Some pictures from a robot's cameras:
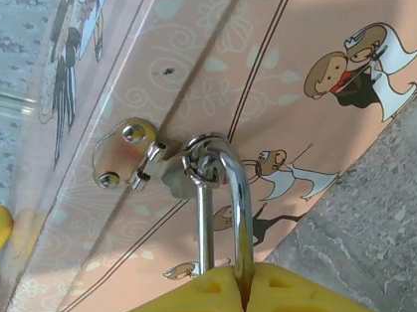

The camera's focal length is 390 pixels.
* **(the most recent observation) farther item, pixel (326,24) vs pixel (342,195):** Pixel (342,195)
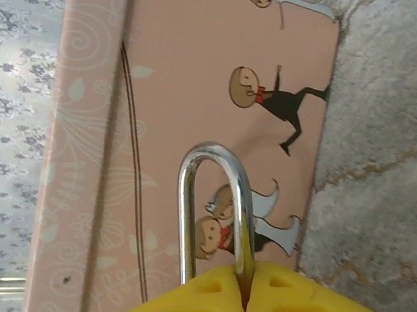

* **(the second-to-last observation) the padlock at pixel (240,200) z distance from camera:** 88 millimetres
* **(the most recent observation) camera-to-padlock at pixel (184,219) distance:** 102 millimetres
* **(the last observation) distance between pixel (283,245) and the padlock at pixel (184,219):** 46 millimetres
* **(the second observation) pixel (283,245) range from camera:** 132 millimetres
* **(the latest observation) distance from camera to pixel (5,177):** 570 millimetres
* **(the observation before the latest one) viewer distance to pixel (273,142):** 109 millimetres
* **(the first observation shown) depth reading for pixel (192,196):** 107 millimetres
